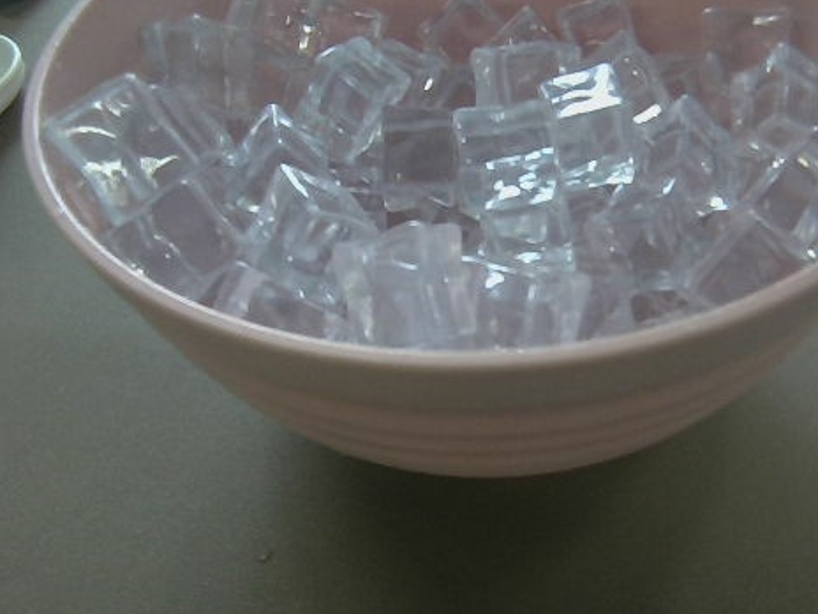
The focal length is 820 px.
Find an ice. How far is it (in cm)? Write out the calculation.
Position in the image: (594, 129)
Opposite edges: (554, 136), (632, 119)
Span in pixels = √((632 − 554)² + (136 − 119)²) = 80 px
Real span ≈ 2.0 cm
Depth = focal length × real span / span in pixels = 820 × 2.0 / 80 = 20.5 cm
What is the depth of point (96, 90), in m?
0.187
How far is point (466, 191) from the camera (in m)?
0.203
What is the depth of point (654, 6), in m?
0.257
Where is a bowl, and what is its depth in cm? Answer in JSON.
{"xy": [543, 410], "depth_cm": 13.1}
